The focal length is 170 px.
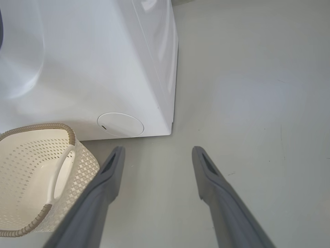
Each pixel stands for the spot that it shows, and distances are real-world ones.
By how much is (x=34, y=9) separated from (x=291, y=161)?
469mm

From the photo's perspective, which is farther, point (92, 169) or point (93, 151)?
point (93, 151)

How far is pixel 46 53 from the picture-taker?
22.2 cm

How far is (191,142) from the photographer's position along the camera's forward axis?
404 millimetres

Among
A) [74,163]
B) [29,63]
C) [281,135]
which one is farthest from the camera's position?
[281,135]

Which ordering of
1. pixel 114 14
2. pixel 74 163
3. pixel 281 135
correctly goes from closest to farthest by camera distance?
pixel 114 14 → pixel 74 163 → pixel 281 135

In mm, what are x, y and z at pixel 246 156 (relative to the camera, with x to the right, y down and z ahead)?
(167, 65, 356)

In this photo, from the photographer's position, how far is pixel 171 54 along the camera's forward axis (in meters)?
0.46

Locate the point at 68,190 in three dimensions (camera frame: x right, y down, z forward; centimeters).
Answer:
(-17.6, 12.3, 29.4)

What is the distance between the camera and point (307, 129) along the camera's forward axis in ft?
1.16

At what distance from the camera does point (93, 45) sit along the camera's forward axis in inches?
8.40

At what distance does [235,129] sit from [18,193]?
58.6 centimetres

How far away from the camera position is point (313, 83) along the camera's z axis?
0.40 m

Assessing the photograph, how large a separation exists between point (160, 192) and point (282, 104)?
1.109ft

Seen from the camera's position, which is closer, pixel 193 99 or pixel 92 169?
pixel 92 169

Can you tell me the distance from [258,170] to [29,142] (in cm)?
55.4

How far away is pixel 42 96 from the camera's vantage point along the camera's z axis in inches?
12.08

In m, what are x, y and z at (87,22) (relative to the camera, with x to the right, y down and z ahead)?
(-0.090, -0.118, 0.187)

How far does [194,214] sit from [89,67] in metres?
0.32

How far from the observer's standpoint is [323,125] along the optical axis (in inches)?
13.69

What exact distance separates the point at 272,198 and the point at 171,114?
256 millimetres

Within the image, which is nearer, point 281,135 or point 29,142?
point 281,135

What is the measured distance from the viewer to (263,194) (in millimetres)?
312
